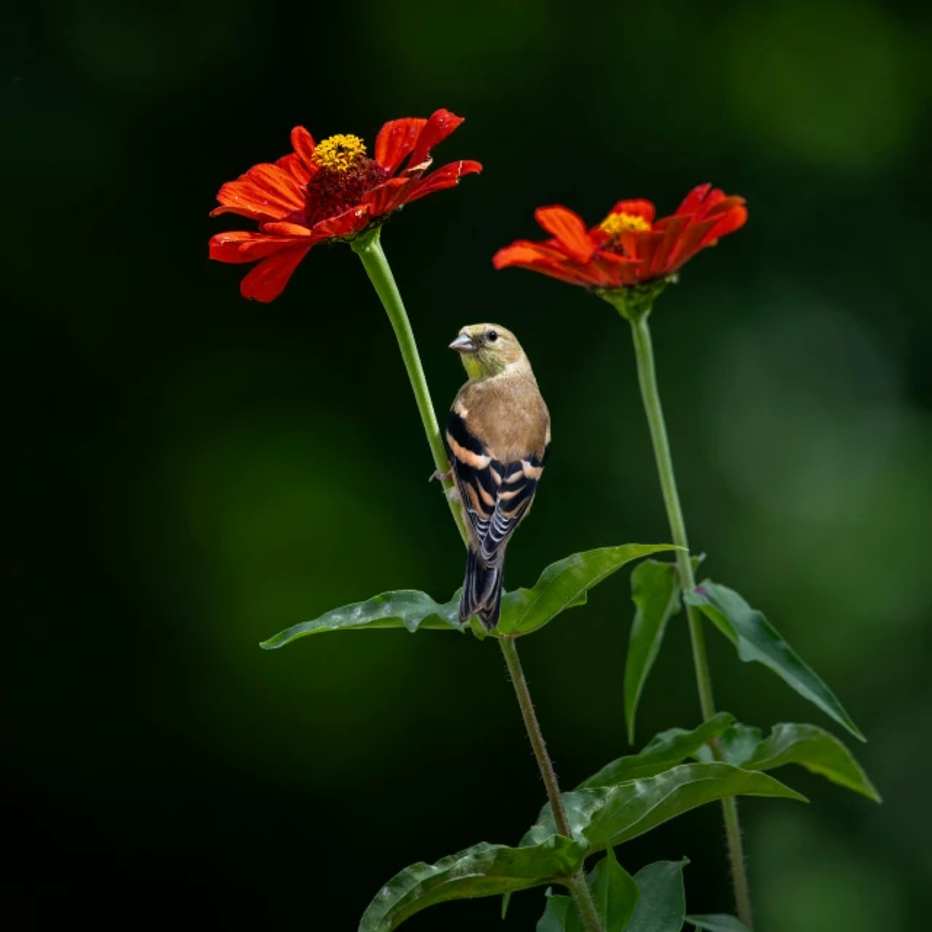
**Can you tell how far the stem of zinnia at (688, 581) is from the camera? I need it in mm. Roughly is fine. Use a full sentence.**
The distance from the camera to the stem of zinnia at (688, 581) is 876 millimeters.

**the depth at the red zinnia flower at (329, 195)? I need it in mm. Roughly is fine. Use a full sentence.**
From where the picture was taken, the red zinnia flower at (329, 195) is about 797 millimeters away.

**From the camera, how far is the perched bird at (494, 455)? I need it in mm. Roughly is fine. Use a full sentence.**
The range from the camera to the perched bird at (494, 455) is 843 millimeters.

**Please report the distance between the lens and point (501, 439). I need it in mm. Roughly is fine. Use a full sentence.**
Looking through the camera, point (501, 439) is about 857 millimeters away.

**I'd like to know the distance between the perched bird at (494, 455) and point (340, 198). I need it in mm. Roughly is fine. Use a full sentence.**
The actual distance between the perched bird at (494, 455) and point (340, 198) is close to 118 millimeters.

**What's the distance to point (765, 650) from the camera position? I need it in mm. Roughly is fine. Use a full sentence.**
The distance from the camera to point (765, 650) is 870 millimeters.

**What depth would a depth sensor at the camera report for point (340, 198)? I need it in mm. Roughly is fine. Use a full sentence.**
Point (340, 198) is at a depth of 794 millimeters.

